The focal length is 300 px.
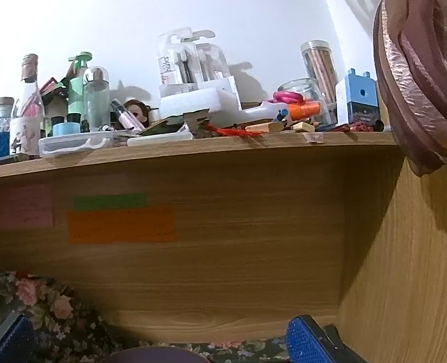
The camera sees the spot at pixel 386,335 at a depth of 33.7 cm.
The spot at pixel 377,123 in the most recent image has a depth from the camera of 32.4 cm.
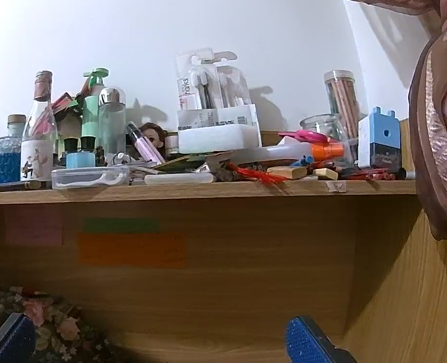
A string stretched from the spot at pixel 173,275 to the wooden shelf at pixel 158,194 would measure 26.3 cm.
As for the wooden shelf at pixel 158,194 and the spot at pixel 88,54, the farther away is the spot at pixel 88,54.
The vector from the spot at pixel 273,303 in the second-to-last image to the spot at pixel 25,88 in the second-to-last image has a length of 55.3 cm.
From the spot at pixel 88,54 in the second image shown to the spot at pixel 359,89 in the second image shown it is 54.4 cm.
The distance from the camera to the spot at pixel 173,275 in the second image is 51.0 cm.
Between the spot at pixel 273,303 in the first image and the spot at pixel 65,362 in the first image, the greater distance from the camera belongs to the spot at pixel 273,303 in the first image.
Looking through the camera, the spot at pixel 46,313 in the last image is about 40.2 cm away.
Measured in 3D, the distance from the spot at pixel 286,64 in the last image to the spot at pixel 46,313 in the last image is 62.7 cm.
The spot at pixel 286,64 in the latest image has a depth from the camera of 54.4 cm.
